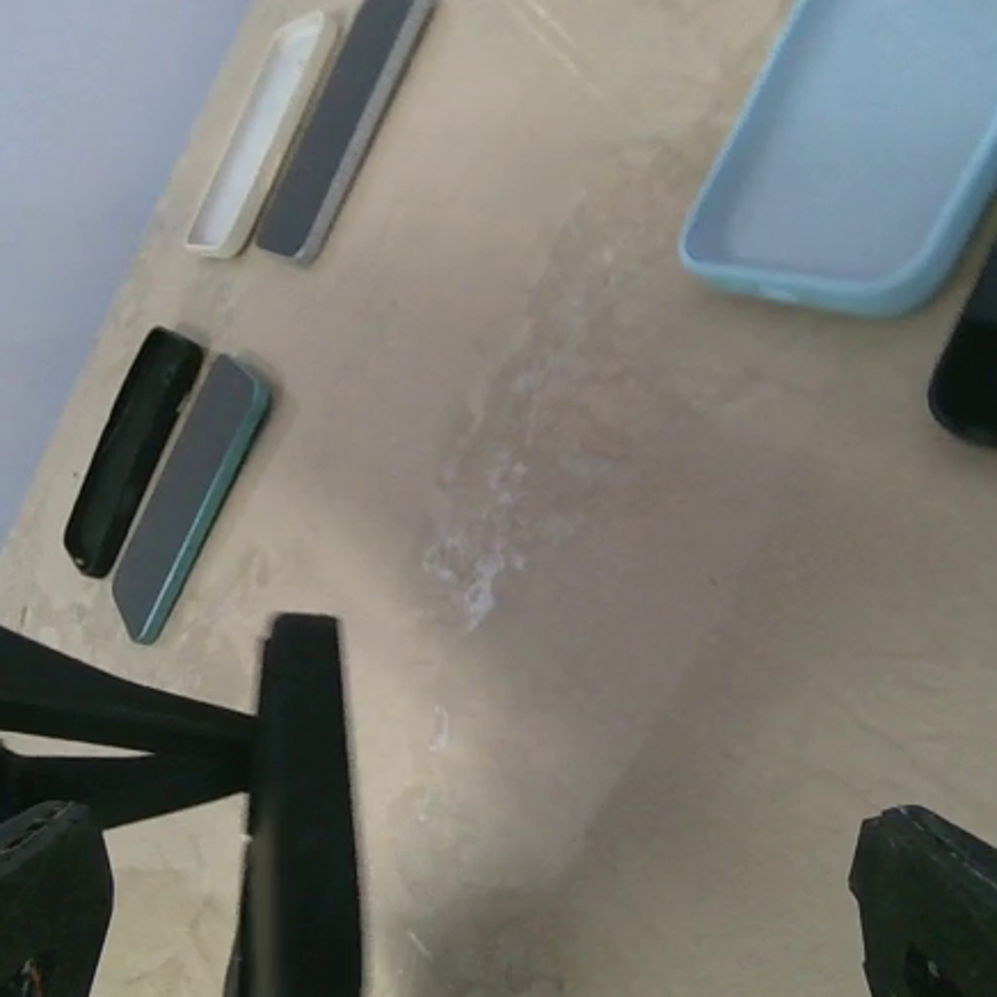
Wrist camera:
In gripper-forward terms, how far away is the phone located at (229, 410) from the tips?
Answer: Approximately 35.1 centimetres.
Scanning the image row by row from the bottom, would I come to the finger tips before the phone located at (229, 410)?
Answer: Yes.
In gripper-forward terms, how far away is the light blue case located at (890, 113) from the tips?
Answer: Approximately 17.4 centimetres.
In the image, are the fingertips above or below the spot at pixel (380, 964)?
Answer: Above.
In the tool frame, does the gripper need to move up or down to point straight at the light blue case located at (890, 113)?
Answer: Up.
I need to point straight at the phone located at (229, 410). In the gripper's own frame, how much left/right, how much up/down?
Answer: Left 12.6 centimetres; down 6.2 centimetres.
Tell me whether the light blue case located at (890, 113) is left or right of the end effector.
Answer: Right.
